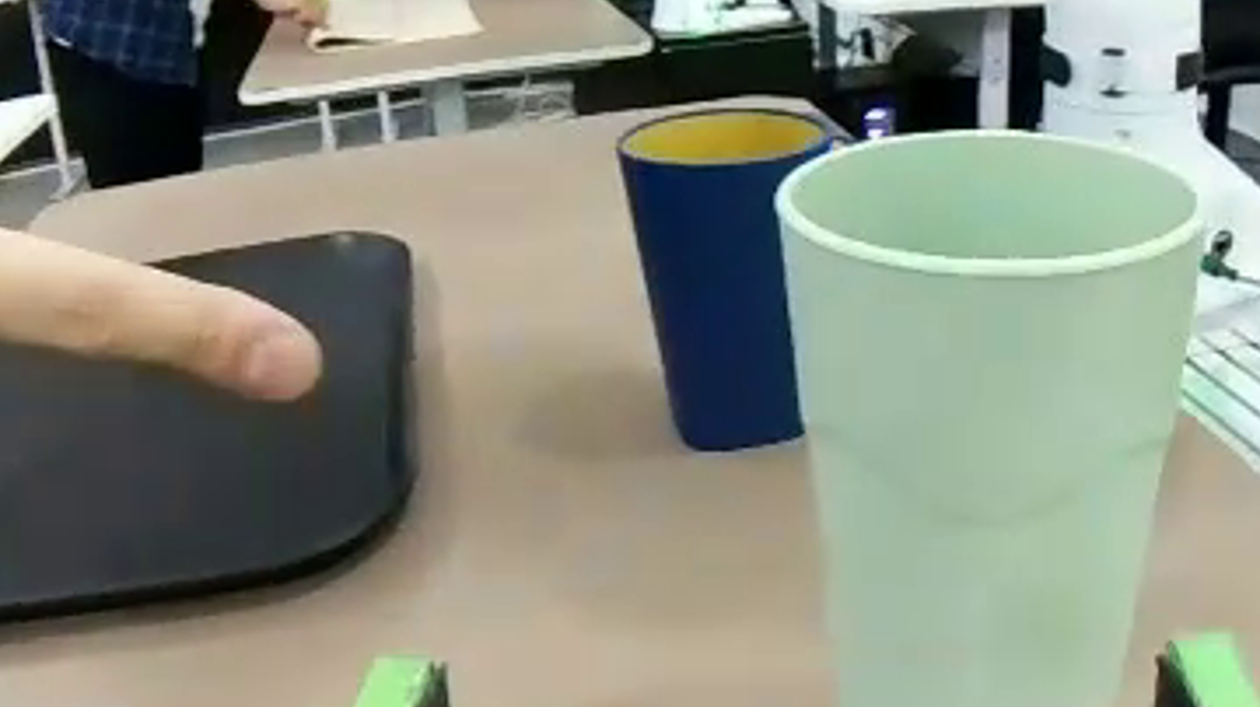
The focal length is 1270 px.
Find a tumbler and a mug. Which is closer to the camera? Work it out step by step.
Tumbler: pixel (999, 481), depth ≈ 23.7 cm
Mug: pixel (719, 271), depth ≈ 44.8 cm
Compare the depths: 23.7 < 44.8
Closer to the camera: tumbler
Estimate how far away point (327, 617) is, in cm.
39.1
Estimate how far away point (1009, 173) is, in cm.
29.0
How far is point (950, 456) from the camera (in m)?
0.24
